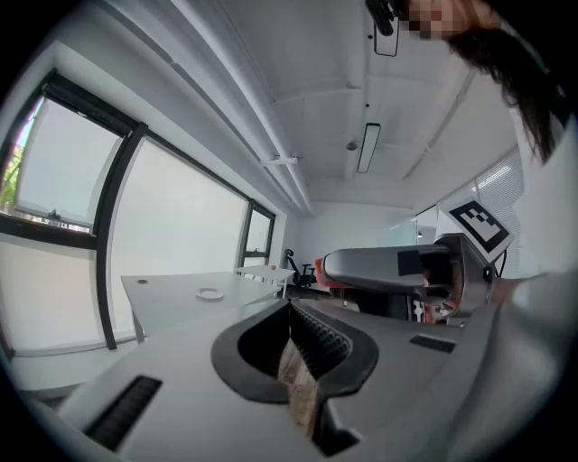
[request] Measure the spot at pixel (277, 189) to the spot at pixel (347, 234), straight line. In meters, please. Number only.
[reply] 2.16
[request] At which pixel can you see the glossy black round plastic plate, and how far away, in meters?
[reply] Not in this picture
